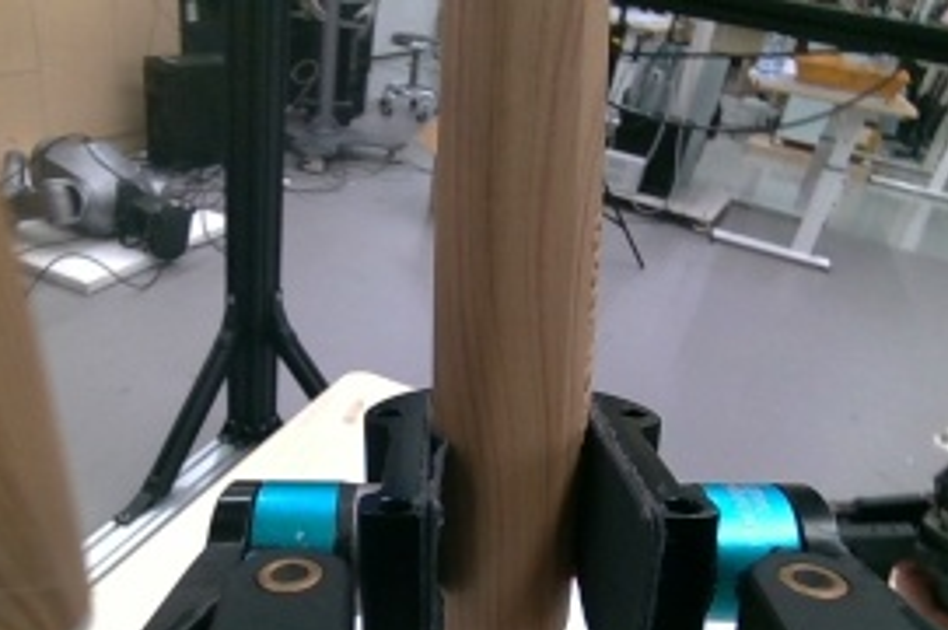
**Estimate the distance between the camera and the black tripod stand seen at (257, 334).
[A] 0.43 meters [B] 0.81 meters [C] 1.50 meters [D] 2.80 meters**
C

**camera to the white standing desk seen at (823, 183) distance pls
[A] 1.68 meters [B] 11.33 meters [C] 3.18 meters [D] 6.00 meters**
C

